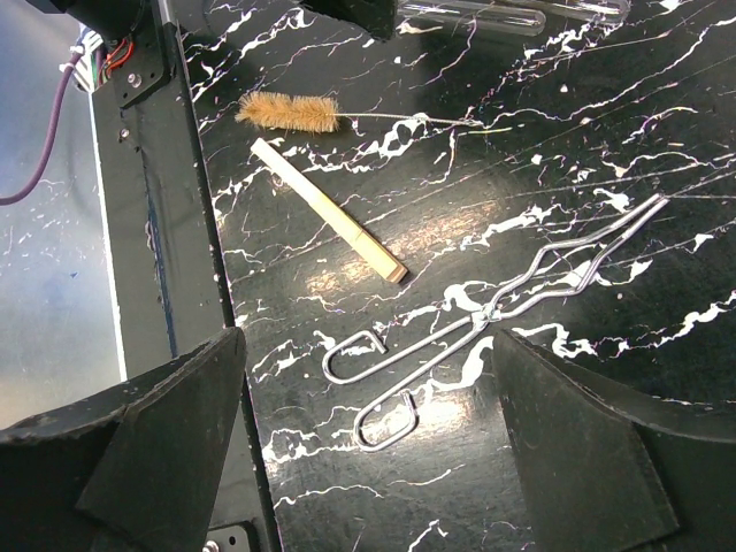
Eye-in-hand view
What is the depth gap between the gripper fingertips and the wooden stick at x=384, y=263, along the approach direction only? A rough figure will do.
12 cm
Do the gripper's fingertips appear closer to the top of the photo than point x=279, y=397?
yes
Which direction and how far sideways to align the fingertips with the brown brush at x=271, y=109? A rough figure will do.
left 8 cm
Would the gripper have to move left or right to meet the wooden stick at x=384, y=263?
right
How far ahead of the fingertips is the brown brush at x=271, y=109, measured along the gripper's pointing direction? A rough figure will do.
26 cm
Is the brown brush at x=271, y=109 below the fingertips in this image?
no
